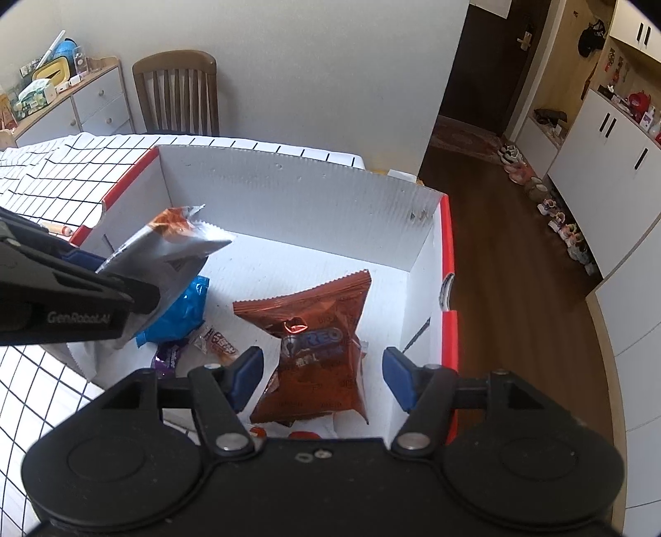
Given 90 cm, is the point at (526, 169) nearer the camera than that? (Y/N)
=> N
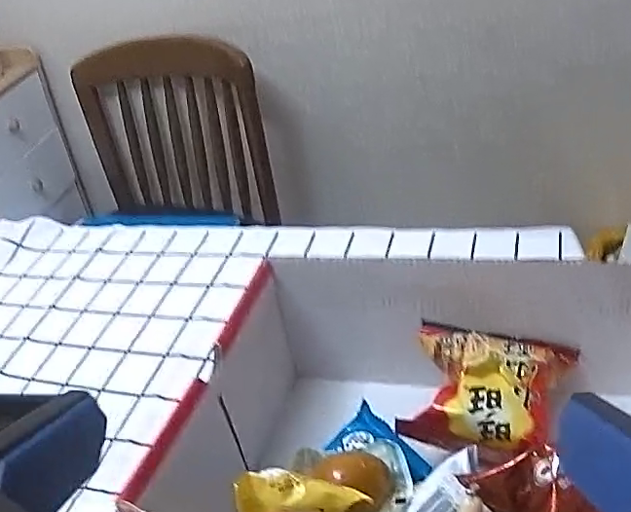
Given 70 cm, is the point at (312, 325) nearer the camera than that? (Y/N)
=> Y
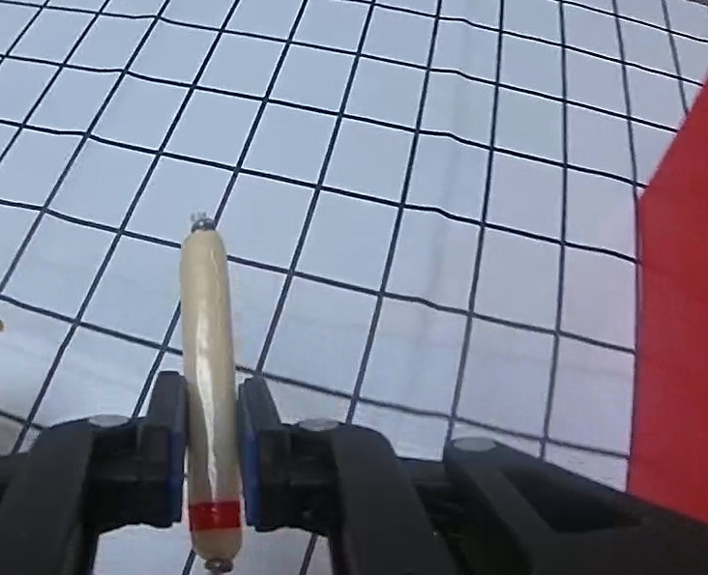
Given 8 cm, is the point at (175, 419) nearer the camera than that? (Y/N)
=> N
